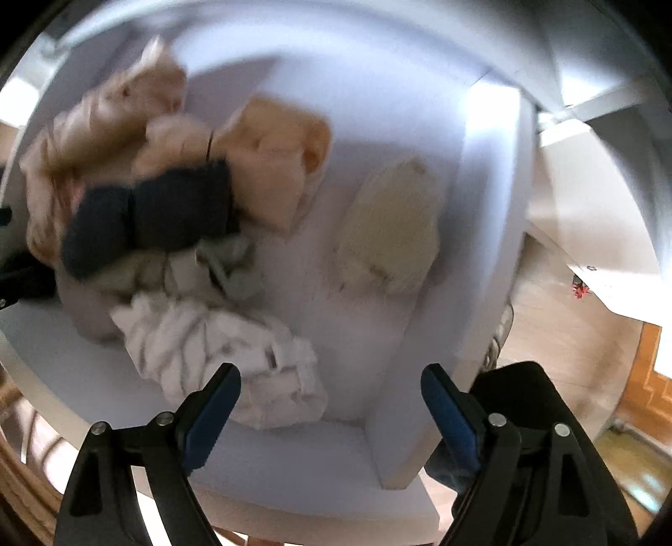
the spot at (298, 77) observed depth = 17 centimetres.
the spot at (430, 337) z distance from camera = 17 centimetres.
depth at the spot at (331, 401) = 22 centimetres.
